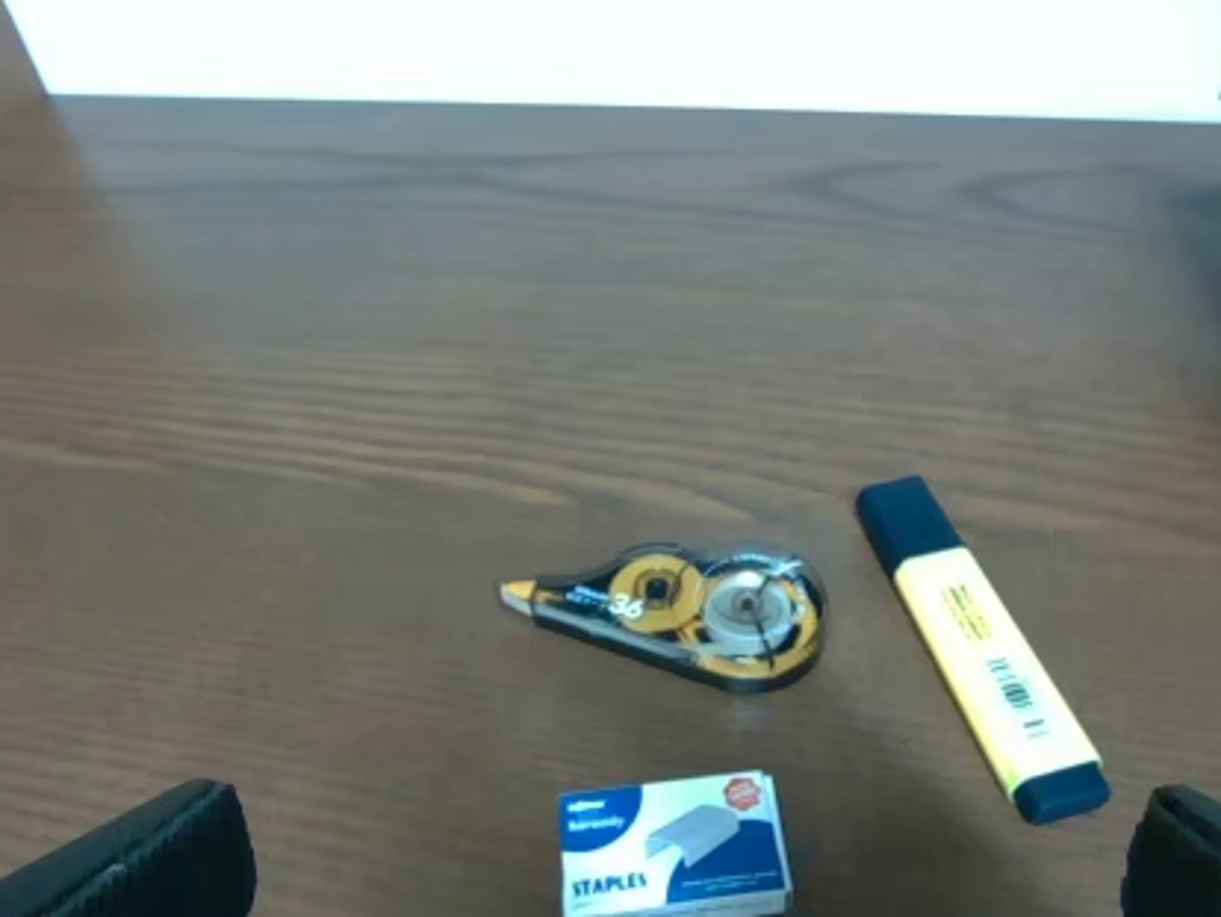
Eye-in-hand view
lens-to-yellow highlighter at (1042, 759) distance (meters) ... 0.24
